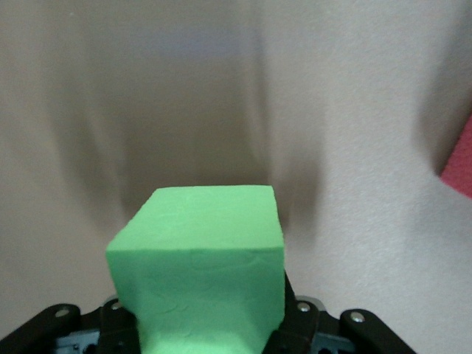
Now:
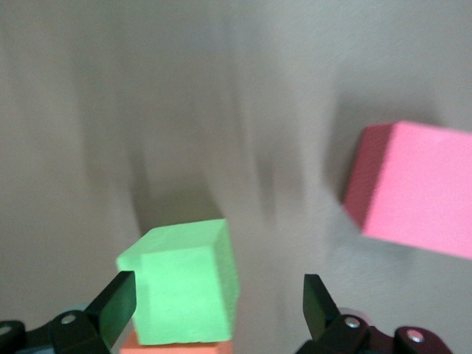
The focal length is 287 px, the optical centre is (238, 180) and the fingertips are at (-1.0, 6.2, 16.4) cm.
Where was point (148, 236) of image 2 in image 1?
[154, 203]
